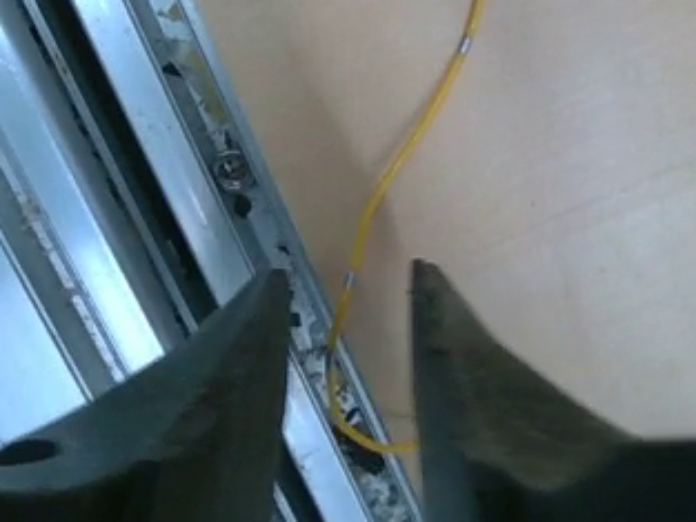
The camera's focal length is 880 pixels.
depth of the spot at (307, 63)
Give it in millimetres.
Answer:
156
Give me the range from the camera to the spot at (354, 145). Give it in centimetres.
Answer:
16.1
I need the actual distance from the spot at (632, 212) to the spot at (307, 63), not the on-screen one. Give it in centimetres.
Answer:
6.8
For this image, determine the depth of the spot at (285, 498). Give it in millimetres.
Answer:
193
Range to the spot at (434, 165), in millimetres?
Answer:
162
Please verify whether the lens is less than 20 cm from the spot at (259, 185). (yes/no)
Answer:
yes
